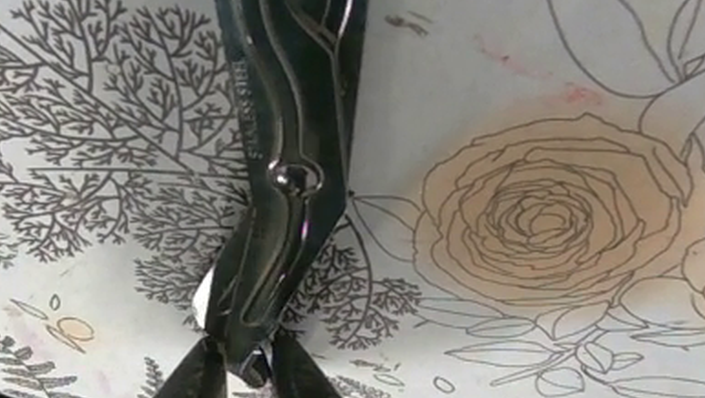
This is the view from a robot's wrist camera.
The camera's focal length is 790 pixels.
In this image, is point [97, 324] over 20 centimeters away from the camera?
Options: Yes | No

No

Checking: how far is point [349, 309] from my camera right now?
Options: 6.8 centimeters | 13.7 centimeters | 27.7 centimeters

13.7 centimeters

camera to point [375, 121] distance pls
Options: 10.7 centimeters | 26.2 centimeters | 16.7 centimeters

10.7 centimeters

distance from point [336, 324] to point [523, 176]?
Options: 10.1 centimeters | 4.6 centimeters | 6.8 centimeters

4.6 centimeters

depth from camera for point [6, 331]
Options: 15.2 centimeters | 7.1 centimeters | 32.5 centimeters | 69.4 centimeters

15.2 centimeters

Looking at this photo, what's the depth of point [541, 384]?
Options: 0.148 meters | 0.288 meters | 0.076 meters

0.148 meters

